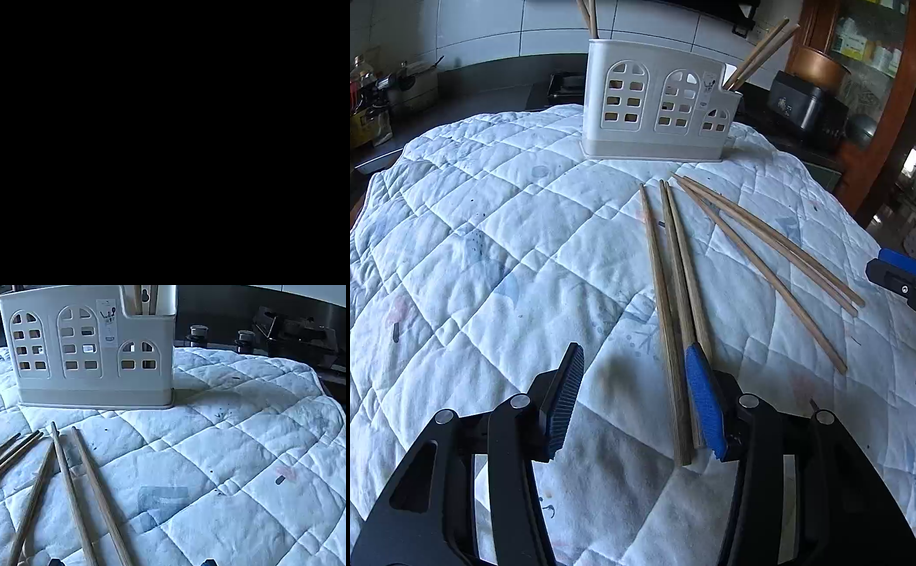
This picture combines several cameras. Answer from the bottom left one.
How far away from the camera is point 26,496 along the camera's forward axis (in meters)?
0.222

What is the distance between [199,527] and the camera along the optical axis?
0.207 metres

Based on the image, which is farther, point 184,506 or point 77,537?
point 184,506

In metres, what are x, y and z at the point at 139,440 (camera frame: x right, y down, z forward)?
(-0.032, 0.014, 0.296)

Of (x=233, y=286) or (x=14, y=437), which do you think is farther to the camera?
(x=233, y=286)

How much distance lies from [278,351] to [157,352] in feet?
1.528

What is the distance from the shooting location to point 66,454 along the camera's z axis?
0.273 metres

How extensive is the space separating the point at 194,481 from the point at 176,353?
1.039ft

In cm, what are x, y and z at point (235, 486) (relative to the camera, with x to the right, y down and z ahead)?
(5.1, 4.8, 24.6)

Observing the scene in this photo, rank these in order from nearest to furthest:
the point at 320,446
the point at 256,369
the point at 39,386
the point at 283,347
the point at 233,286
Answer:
1. the point at 320,446
2. the point at 39,386
3. the point at 256,369
4. the point at 283,347
5. the point at 233,286

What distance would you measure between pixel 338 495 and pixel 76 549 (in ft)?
0.723

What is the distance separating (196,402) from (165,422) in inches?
2.46

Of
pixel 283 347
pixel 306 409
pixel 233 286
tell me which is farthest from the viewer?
pixel 233 286

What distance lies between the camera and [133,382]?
0.337 m

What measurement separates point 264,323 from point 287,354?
182mm

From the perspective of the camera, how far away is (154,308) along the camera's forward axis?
294mm

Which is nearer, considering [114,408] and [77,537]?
[77,537]

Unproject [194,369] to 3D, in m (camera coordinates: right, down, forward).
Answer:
(0.034, -0.086, 0.467)

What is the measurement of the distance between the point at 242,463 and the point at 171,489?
7.5 cm

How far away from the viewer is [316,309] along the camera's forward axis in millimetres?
962

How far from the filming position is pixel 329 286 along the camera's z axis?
0.930m

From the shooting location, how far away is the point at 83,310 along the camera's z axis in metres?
0.293

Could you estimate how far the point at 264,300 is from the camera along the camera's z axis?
975 millimetres
